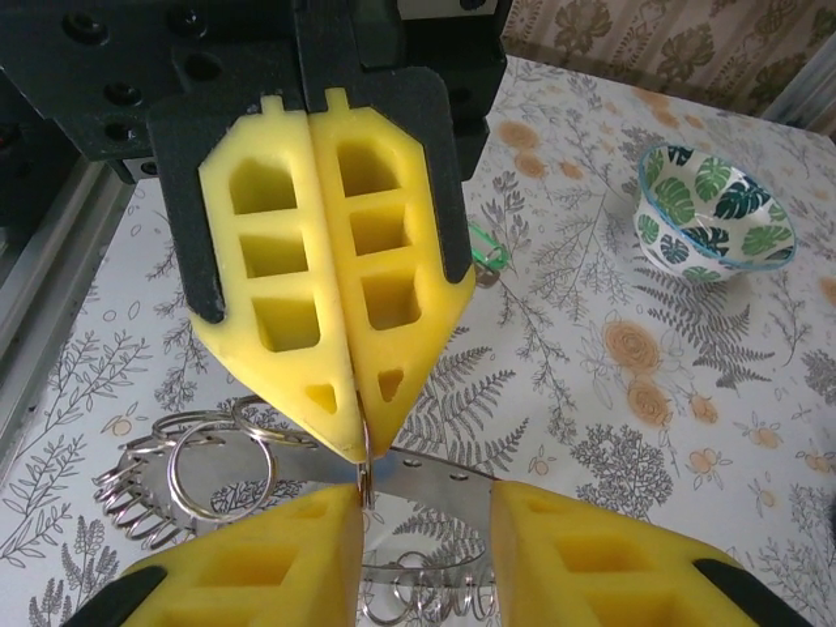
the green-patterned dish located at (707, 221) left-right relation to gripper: right
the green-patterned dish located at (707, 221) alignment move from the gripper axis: right 23.3 cm, down 3.4 cm
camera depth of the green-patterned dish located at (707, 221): 41.0 cm
